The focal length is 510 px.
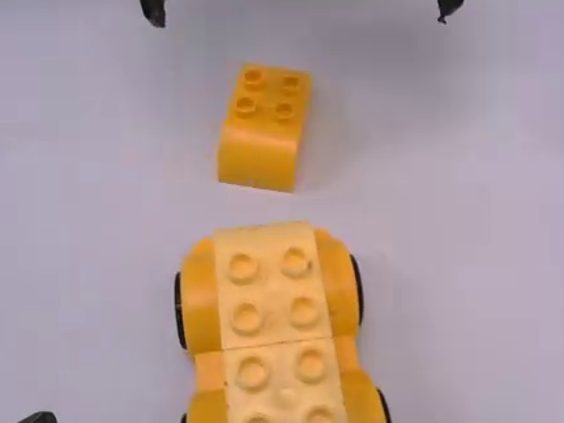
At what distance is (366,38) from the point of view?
278 millimetres

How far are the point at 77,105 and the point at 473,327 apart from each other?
0.659ft

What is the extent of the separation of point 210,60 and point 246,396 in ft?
0.60

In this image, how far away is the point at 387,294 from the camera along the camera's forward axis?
0.20 m

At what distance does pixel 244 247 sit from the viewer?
160 millimetres

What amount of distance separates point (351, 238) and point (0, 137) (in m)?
0.16

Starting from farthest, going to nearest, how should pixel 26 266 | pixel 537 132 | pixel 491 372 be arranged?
pixel 537 132 > pixel 26 266 > pixel 491 372

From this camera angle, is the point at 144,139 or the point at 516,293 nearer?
the point at 516,293

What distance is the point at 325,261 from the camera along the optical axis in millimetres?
165

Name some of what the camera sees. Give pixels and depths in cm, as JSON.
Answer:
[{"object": "car", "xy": [283, 381], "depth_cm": 13.8}]

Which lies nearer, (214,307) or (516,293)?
(214,307)

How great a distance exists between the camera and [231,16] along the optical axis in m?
0.29

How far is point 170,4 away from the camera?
0.29 metres

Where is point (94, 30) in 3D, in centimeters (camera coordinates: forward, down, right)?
(27.7, -9.3, -9.7)

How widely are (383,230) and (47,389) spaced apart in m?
0.14

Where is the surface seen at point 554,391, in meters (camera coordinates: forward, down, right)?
(0.175, 0.065, 0.099)

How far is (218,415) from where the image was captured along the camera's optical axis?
0.14 m

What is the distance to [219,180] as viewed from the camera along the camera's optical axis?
22.4 centimetres
